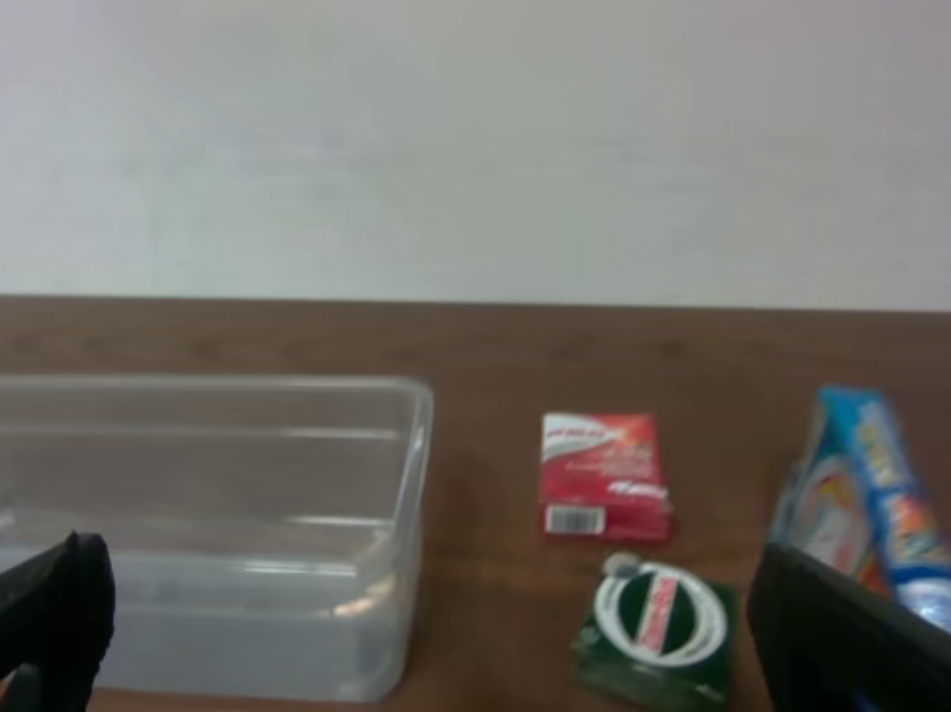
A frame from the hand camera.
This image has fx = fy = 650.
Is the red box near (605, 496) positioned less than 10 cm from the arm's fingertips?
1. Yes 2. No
2. No

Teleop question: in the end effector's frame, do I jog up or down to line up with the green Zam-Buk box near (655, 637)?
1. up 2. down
2. down

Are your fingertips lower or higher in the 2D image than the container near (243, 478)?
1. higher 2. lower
2. lower

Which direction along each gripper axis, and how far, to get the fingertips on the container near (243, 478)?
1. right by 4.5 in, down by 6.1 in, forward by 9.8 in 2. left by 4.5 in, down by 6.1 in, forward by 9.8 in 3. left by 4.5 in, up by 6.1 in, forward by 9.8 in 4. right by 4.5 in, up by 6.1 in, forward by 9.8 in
2. left by 4.5 in, down by 6.1 in, forward by 9.8 in

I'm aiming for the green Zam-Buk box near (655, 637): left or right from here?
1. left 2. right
2. right

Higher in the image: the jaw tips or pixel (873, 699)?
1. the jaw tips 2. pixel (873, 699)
1. the jaw tips

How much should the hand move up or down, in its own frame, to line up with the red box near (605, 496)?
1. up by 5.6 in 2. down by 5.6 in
2. down by 5.6 in

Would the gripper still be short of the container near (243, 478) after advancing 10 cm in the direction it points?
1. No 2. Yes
2. Yes

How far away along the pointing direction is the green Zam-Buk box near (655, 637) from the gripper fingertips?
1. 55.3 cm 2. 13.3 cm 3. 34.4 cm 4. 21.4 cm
2. 13.3 cm

